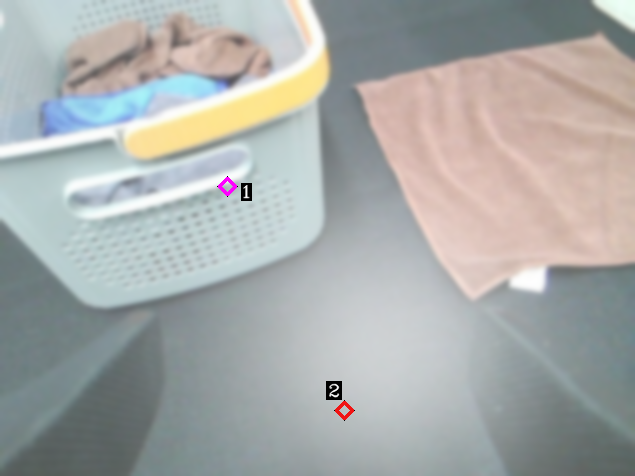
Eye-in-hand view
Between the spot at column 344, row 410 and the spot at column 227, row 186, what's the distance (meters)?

0.183

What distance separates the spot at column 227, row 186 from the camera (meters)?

0.347

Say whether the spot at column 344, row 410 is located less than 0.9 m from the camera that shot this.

yes

